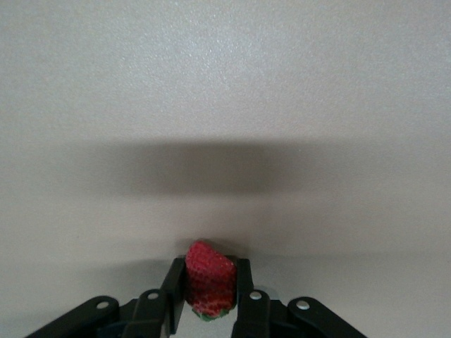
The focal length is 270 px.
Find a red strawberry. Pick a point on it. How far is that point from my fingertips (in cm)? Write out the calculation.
Where the fingertips would meet: pixel (210, 275), depth ≈ 16.4 cm
Red strawberry: pixel (210, 271), depth ≈ 13.9 cm
Ahead = object depth − fingertip depth = 13.9 − 16.4 = -2.5 cm
Right of the fingertips ≈ 0.1 cm
Down from the fingertips ≈ -1.2 cm
Total distance = √(ahead² + right² + down²) = √((-2.5)² + 0.1² + (-1.2)²) = 2.8 cm
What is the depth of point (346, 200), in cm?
15.1
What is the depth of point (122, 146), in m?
0.141
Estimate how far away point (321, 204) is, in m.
0.151
